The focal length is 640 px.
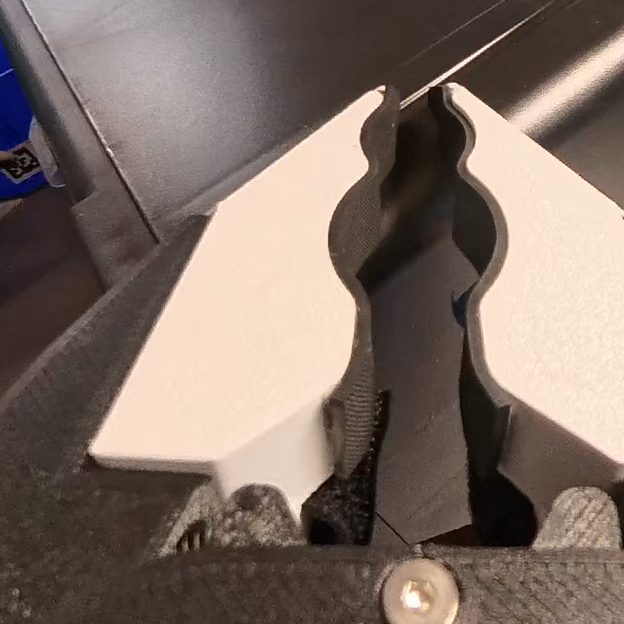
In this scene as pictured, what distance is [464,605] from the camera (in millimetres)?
56

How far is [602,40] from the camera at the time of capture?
0.459 ft

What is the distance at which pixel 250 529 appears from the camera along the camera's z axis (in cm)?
6.6

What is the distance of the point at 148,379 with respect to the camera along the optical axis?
0.260 ft

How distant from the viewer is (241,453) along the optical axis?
0.236ft

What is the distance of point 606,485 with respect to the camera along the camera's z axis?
0.215 ft

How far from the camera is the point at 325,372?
0.08m

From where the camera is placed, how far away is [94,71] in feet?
0.69

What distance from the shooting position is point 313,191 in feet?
0.33
